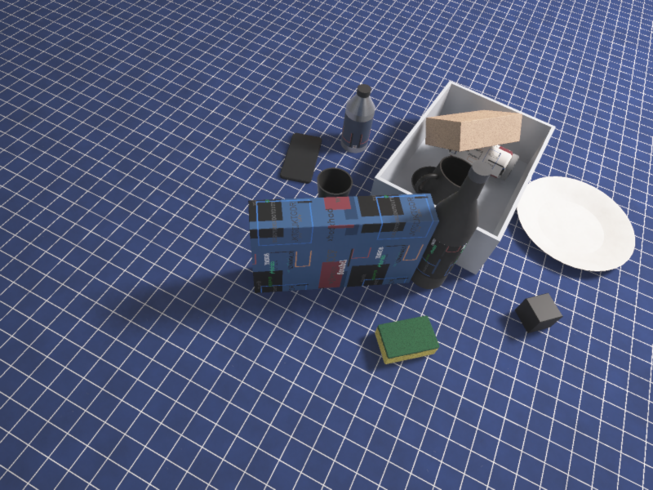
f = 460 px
Camera distance of the cube near (538, 313)?
A: 1.681 m
B: 0.833 m
Answer:
B
How far is the box near (473, 130) from me, looking through this camera?
A: 0.422 m
B: 0.193 m
C: 2.025 m
D: 0.925 m
Answer:
D
Distance, the bottle near (357, 120) to the cube near (538, 313)?
A: 0.340 m
B: 0.215 m
C: 0.538 m
Answer:
C
